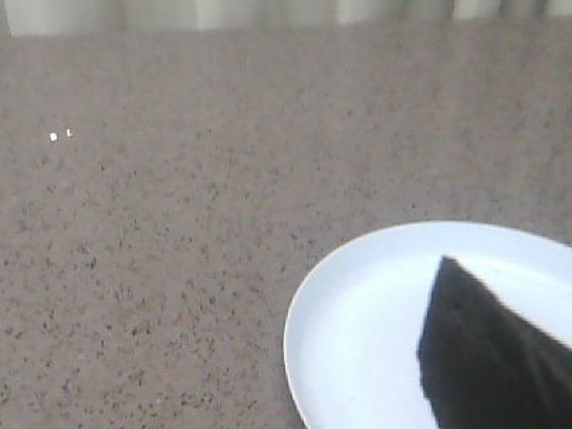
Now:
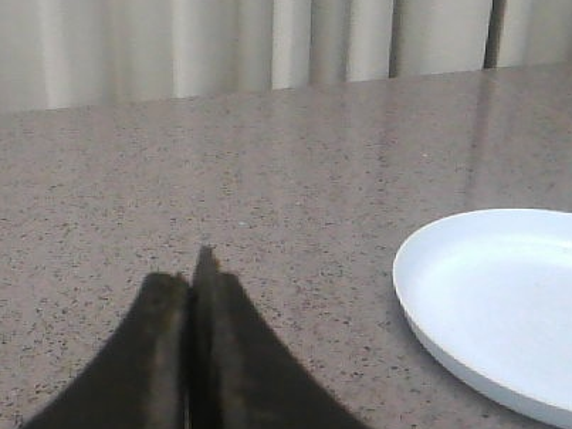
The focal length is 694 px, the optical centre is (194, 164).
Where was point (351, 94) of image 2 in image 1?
[553, 29]
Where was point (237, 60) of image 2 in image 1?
out of view
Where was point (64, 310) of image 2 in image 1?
[212, 301]
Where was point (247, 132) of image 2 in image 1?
[423, 76]
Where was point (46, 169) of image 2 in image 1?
[193, 108]
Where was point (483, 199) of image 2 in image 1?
out of view
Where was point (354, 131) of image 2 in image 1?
[556, 85]
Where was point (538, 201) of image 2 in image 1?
out of view
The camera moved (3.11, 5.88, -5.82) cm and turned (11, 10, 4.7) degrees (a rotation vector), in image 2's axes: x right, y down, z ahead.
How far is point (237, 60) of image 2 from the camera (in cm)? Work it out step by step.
Match in image 1: out of view, so can't triangulate
Depth ≈ 76.4 cm
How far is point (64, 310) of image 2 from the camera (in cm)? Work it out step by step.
Match in image 1: (212, 301)
Lens distortion: small
With the camera's turn undone = (212, 301) rotated by (-11, -10, -4.7) degrees = (105, 452)
Shift in y = 452 - 310 = 142 px
Pixels from centre = 452 - 164 = 288 px
Depth = (focal length × move down - pixels from centre × move ahead) / shift = (694 × 5.88 - 288 × (-5.82)) / 142 = (4080.72 - (-1676.16)) / 142 = 5756.88 / 142 = 40.5 cm
